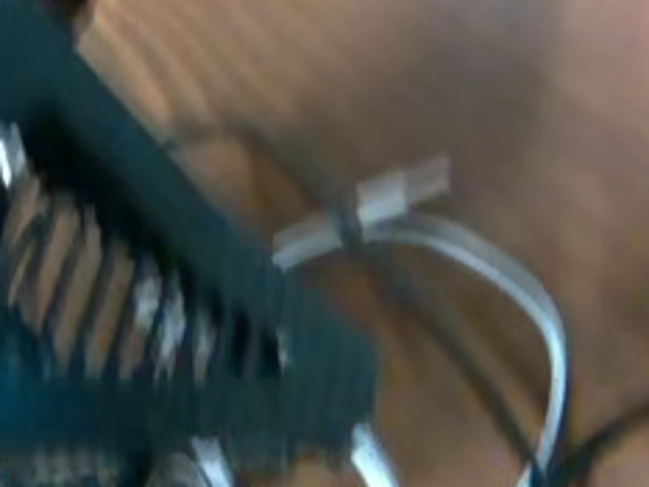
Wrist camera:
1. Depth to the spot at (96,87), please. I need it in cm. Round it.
About 12 centimetres from the camera.
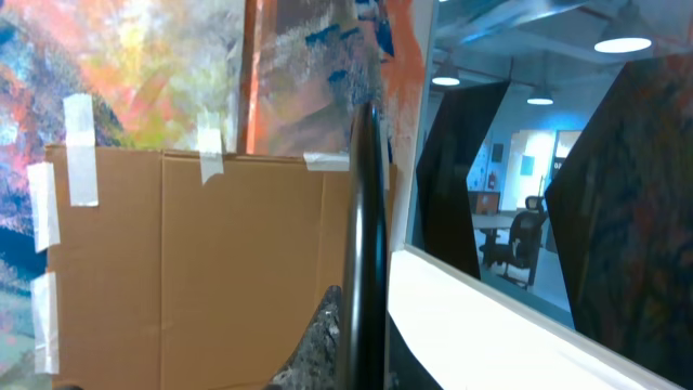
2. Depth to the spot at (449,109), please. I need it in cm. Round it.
About 94 centimetres from the camera.
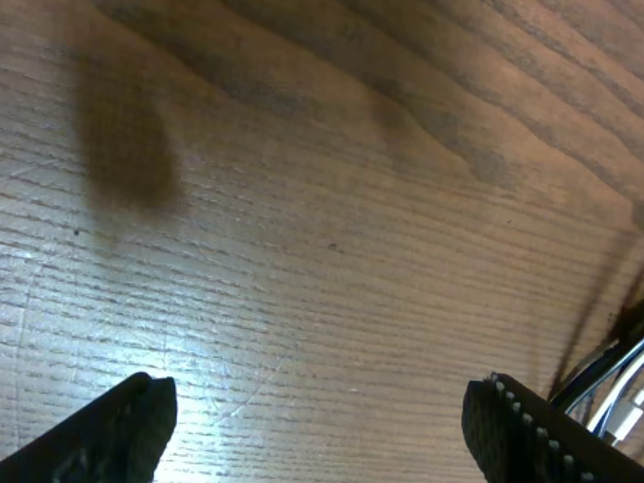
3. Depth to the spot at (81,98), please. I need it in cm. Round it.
About 11 centimetres from the camera.
